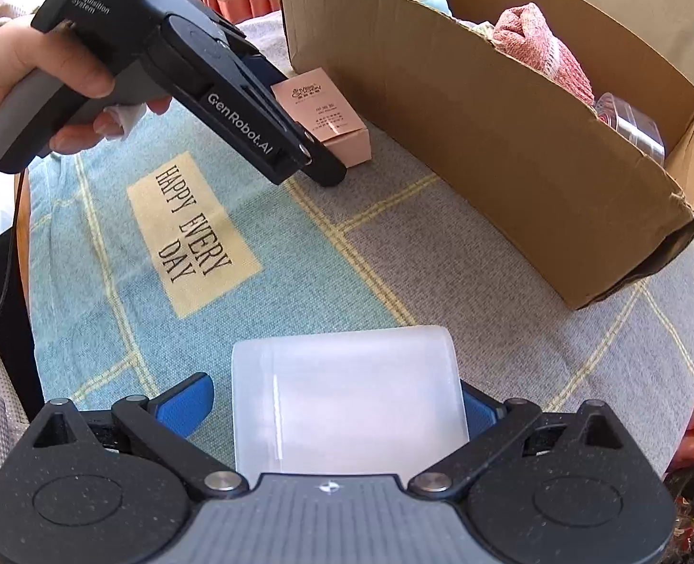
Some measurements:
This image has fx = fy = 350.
* **which farther point (58, 183) vs point (433, 270):** Point (58, 183).
* **point (551, 317) depth estimate:** 174 mm.
* **range to point (524, 429):** 72 mm.
* **point (319, 367) depth estimate:** 113 mm.
* **point (438, 275) ↔ point (319, 367) distance:** 97 mm.
* **point (90, 221) camera depth:** 198 mm.
